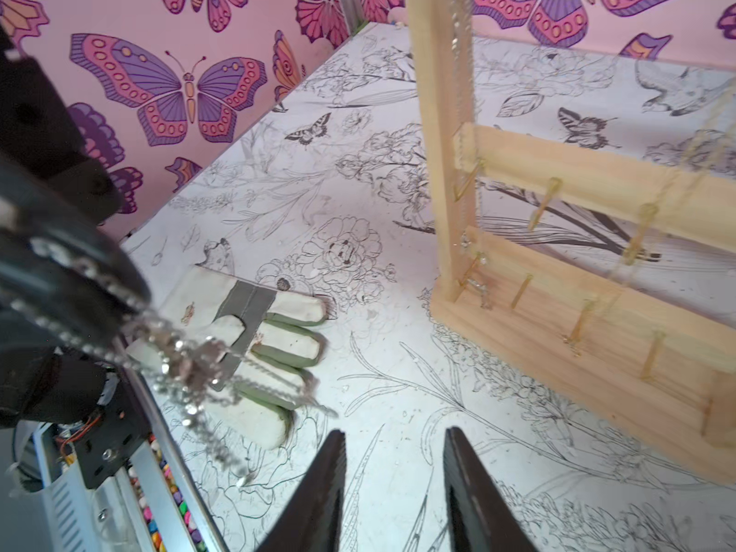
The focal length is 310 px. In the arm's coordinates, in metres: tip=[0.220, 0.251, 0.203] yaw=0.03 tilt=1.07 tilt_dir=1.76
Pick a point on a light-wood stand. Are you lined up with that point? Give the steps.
Light-wood stand: at (703, 389)
Spot straight below the gripper: (458, 475)
Gap right in the image: about 0.185 m
Gap up in the image: about 0.050 m
Image right, in the arm's axes = (cos(yaw), sin(yaw)) = (cos(0.03), sin(0.03)) = (1.000, 0.030)
Image up, in the arm's axes = (-sin(yaw), cos(yaw)) = (-0.030, 1.000)
Move = gap right * image right + gap up * image up = 0.185 * (1.000, 0.030) + 0.050 * (-0.030, 1.000) = (0.183, 0.056) m
New position = tip + move = (0.220, 0.251) + (0.183, 0.056) = (0.403, 0.307) m
Distance to move = sqrt(0.183^2 + 0.056^2) = 0.191 m
Lined up (within 0.02 m)? 0.191 >= 0.02, so no
